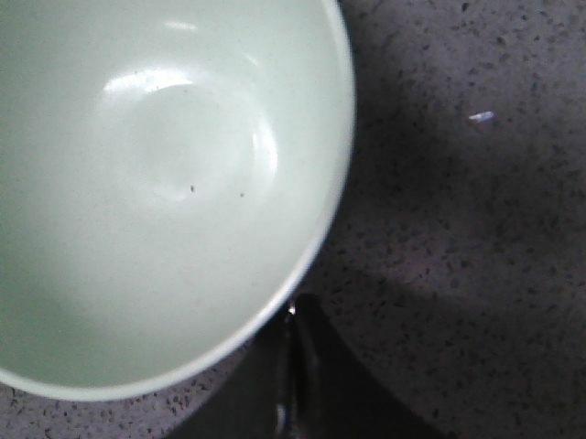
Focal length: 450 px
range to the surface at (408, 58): 152mm
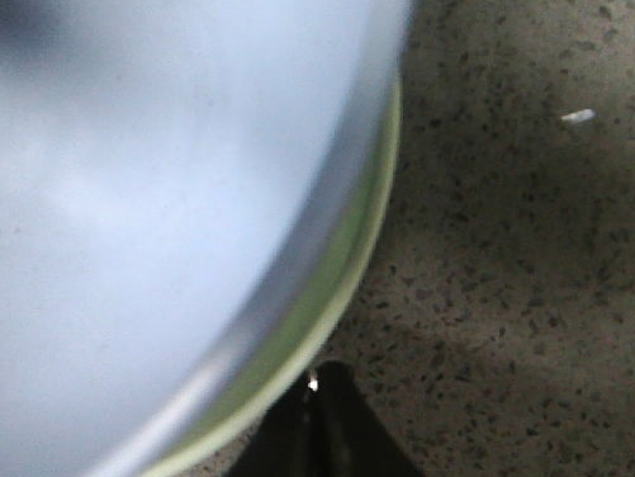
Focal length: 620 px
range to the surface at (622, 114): 144mm
